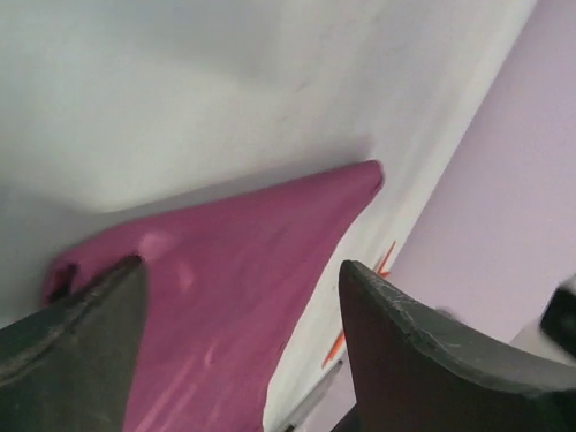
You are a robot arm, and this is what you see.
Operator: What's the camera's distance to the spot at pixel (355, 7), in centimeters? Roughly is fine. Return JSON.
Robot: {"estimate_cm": 19}
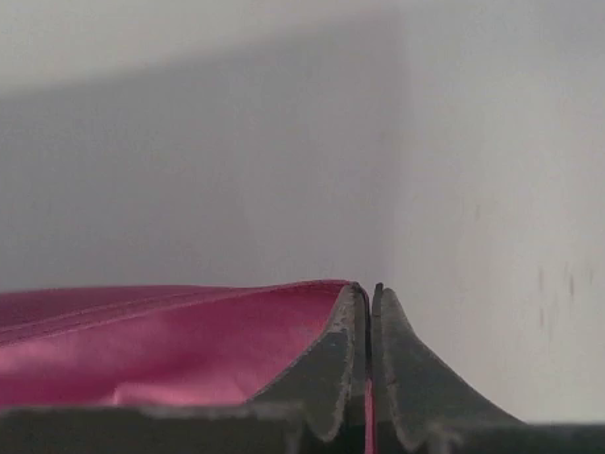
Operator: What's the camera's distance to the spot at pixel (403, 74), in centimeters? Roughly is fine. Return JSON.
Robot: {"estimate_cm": 26}
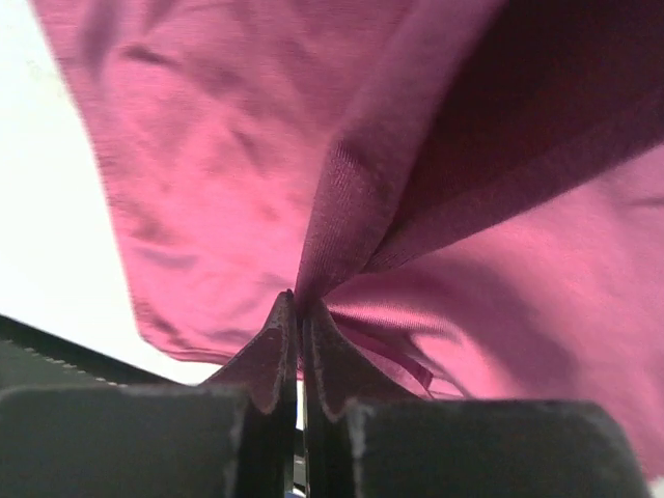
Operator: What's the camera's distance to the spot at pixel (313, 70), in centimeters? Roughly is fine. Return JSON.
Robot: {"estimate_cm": 14}
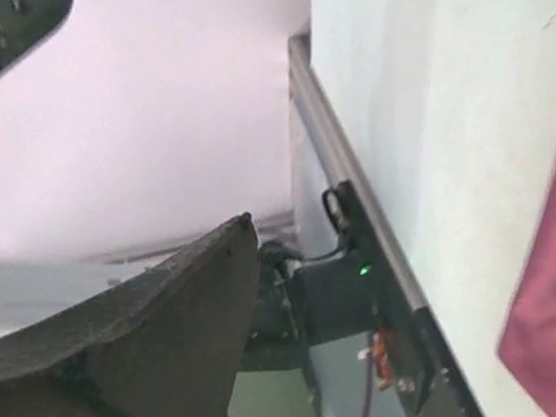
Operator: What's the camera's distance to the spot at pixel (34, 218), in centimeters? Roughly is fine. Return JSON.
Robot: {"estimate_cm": 83}
